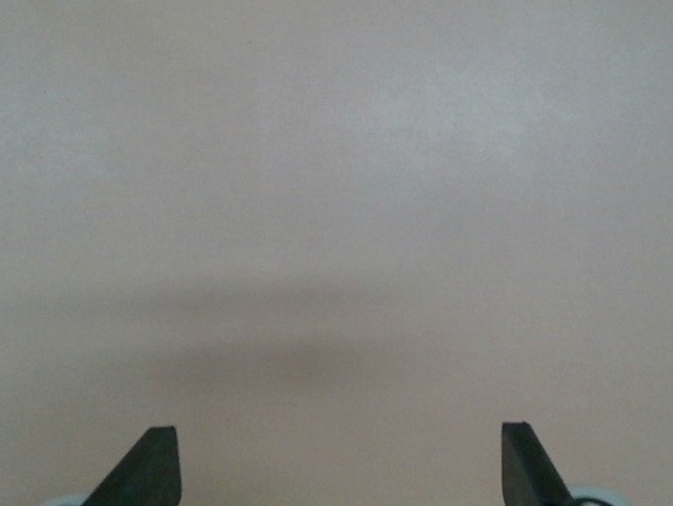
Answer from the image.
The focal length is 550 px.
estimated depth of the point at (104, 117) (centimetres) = 66
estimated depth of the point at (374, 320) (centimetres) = 67
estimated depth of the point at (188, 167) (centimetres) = 66
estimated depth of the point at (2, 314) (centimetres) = 70
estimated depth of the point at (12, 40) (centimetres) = 65
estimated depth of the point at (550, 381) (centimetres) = 66
